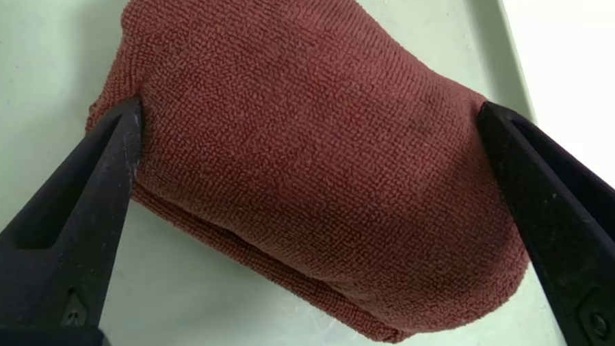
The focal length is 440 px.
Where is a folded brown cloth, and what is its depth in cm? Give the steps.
Location: (304, 154)
Opposite edges: (131, 0), (500, 306)
Span in the image = sqrt((500 - 131)^2 + (306 - 0)^2) = 479 px
Real span: about 12.5 cm
Distance from the camera = focal length * real span / span in the image = 440 * 12.5 / 479 = 11.5 cm
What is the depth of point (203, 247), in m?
0.147
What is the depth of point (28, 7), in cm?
14.1
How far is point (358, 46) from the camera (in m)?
0.115
